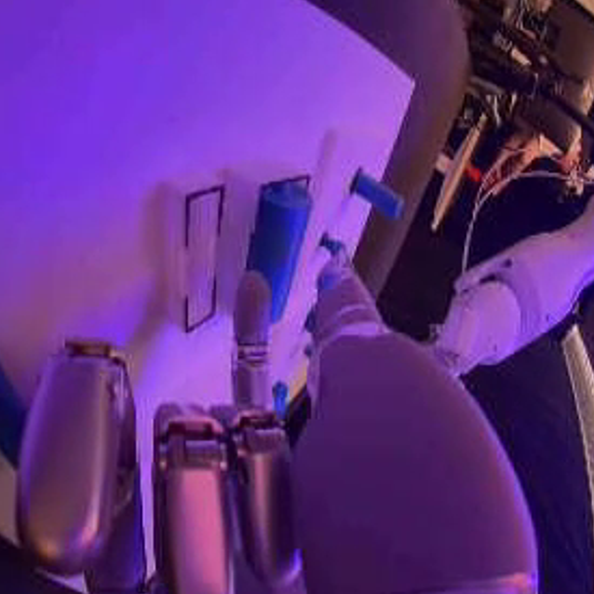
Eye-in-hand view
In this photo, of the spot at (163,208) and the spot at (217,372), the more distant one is the spot at (217,372).
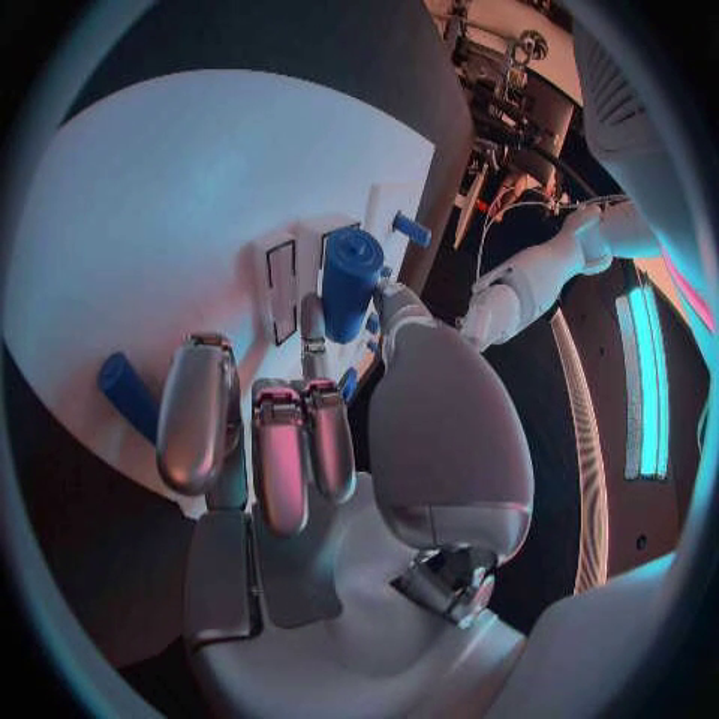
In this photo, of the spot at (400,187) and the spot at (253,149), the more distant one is the spot at (400,187).
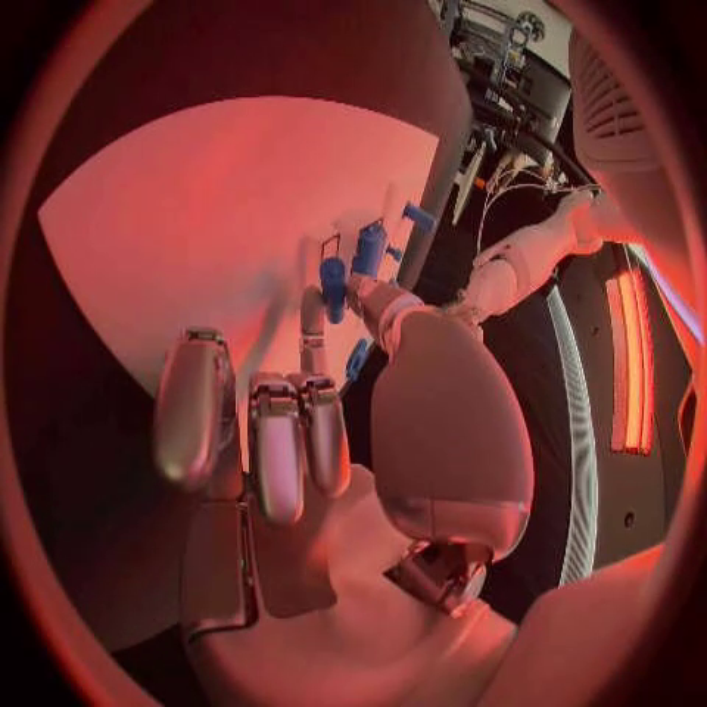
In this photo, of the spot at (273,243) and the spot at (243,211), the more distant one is the spot at (273,243).
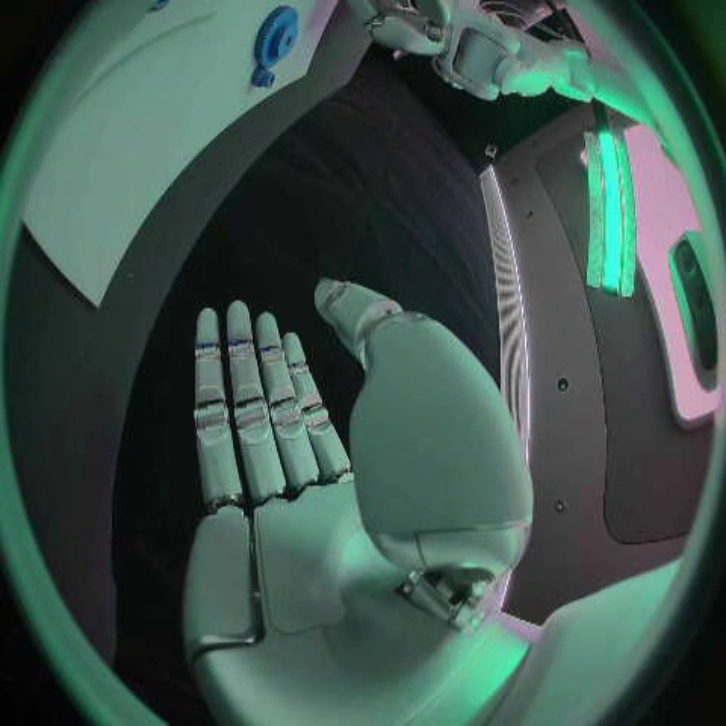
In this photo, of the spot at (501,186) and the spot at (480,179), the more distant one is the spot at (480,179).
